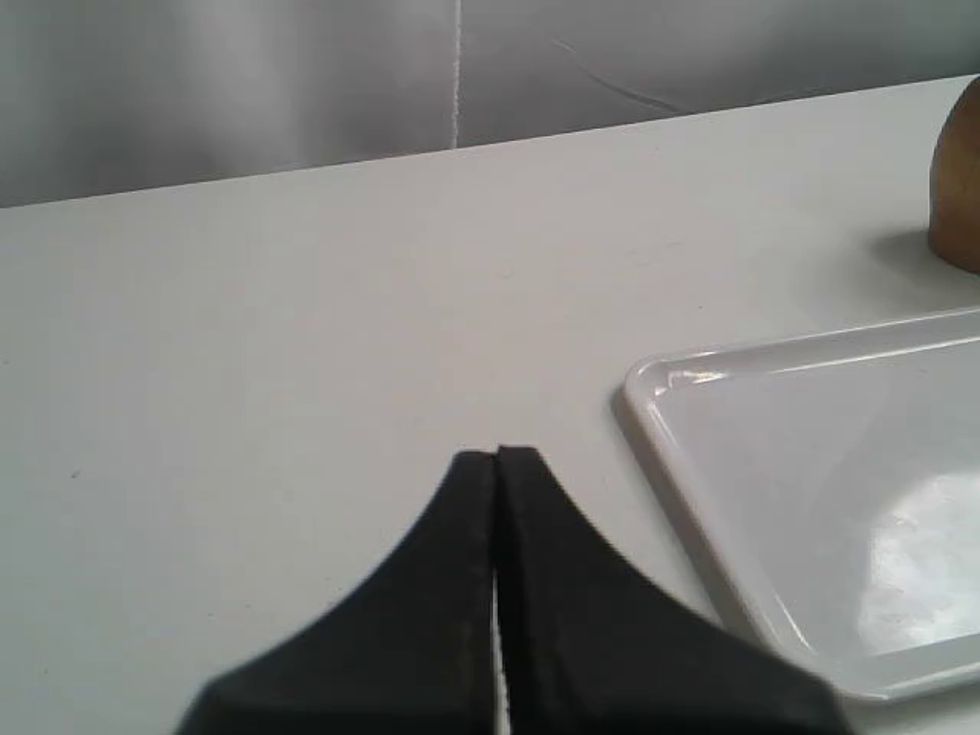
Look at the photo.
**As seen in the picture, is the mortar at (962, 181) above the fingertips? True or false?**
True.

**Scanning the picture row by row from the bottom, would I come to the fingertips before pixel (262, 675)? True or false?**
False.

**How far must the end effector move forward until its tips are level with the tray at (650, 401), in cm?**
22.7

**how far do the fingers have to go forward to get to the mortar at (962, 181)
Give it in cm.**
31.5

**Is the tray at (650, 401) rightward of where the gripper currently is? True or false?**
True.

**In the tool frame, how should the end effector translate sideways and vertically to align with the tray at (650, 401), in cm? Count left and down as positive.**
-7.7, 8.6

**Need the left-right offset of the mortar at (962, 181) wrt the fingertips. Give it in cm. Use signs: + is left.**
-25.6

